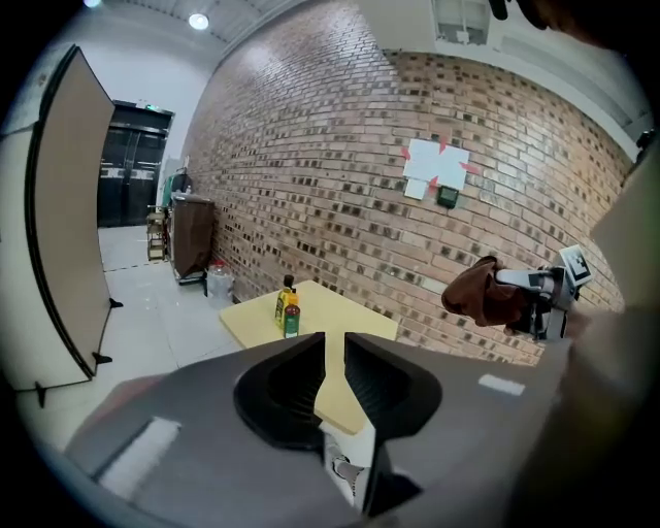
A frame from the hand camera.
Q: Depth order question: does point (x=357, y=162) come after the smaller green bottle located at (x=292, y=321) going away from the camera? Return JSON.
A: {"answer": true}
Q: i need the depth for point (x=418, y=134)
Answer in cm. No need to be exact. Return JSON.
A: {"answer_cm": 60}
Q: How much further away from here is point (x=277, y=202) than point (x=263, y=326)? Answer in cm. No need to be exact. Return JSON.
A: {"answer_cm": 57}
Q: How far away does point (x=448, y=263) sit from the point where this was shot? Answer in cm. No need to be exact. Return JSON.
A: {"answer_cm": 63}
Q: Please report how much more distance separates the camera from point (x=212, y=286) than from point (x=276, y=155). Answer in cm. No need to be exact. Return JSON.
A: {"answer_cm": 27}
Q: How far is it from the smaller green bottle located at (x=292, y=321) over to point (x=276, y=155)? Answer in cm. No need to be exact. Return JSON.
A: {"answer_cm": 121}
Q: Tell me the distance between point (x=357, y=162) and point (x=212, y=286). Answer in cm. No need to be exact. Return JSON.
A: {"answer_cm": 165}
